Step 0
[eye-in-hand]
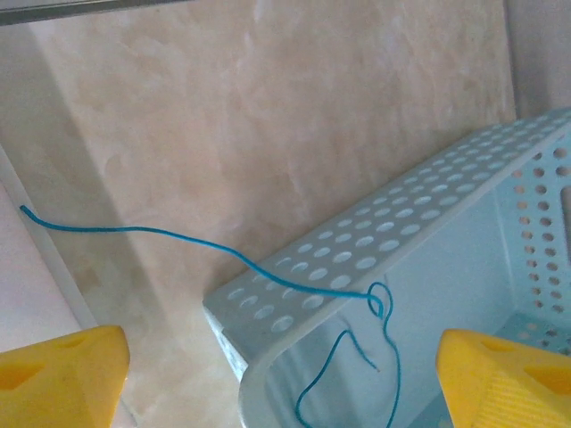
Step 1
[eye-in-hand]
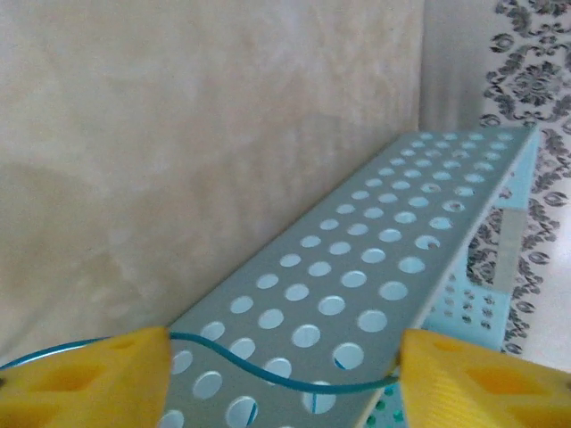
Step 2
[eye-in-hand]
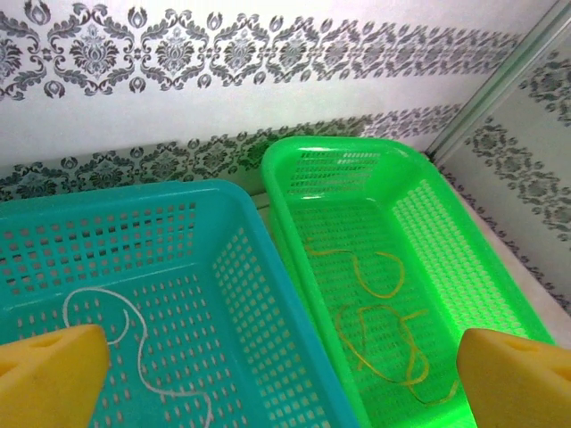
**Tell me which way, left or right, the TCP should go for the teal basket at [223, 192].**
Left.

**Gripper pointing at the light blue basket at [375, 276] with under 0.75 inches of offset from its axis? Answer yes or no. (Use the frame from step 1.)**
No.

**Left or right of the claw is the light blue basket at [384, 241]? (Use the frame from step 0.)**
Right.

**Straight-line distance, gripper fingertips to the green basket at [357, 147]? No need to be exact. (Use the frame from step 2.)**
16 inches.

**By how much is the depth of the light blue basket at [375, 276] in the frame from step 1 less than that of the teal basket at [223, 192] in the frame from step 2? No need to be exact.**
8 inches.

